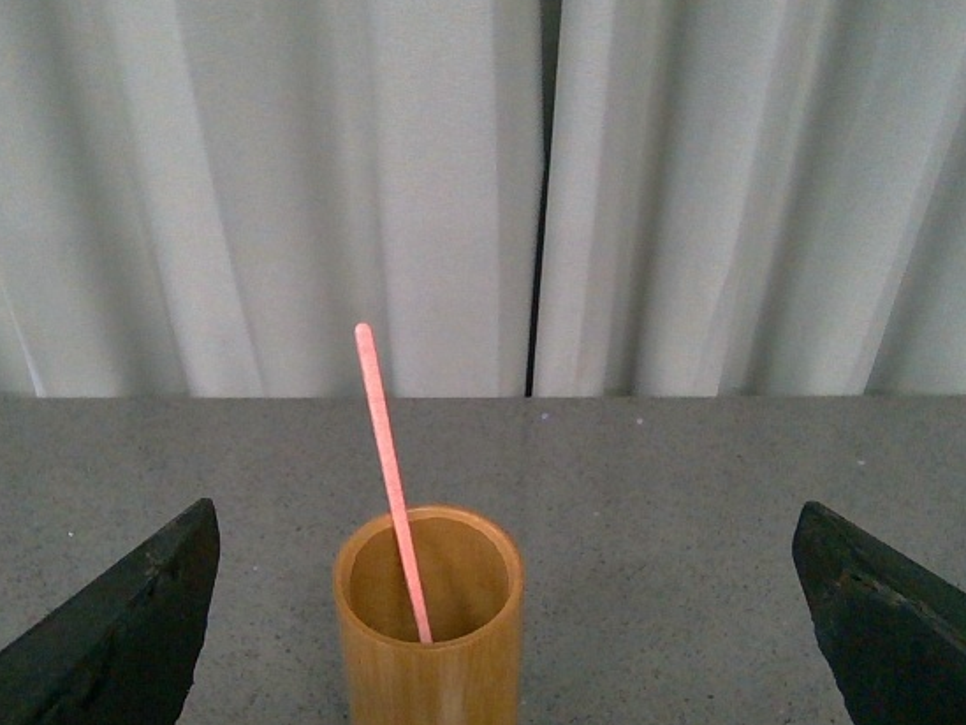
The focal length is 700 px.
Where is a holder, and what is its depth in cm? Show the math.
Pixel: (428, 671)
Endpoints: (342, 640), (519, 640)
Size in pixels = 519 - 342 = 177 px
Physical size ≈ 7.2 cm
Distance = focal length · physical size / size in pixels = 700 · 7.2 / 177 = 28.5 cm
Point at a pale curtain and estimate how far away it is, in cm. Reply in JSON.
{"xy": [222, 145], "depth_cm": 52.0}
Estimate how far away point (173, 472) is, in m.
0.553
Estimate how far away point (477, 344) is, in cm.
61.4
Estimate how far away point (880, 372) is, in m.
0.673
